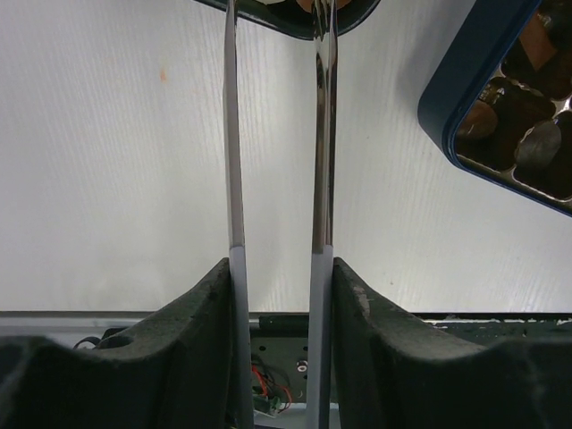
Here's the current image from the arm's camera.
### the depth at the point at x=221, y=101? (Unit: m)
0.250

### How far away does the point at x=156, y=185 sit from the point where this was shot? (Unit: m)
0.283

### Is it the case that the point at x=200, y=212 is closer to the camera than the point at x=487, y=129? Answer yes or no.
No

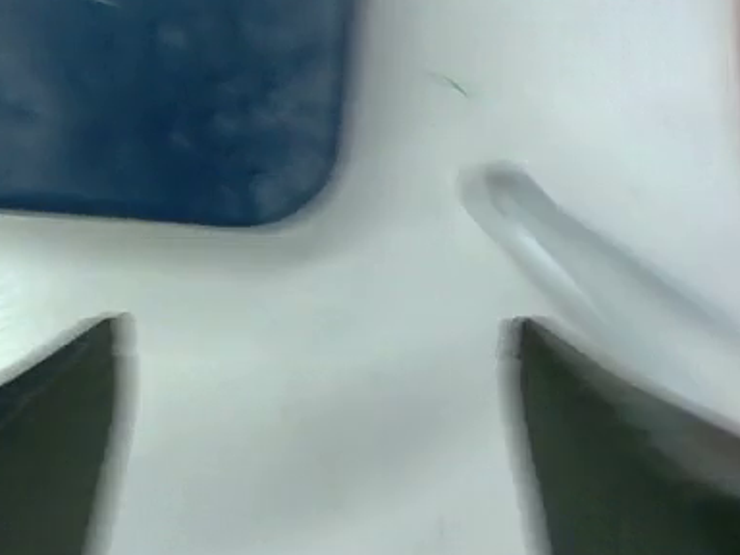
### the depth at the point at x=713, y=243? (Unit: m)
0.327

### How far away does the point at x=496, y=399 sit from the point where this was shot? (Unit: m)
0.309

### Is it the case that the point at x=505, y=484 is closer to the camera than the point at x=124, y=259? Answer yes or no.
No

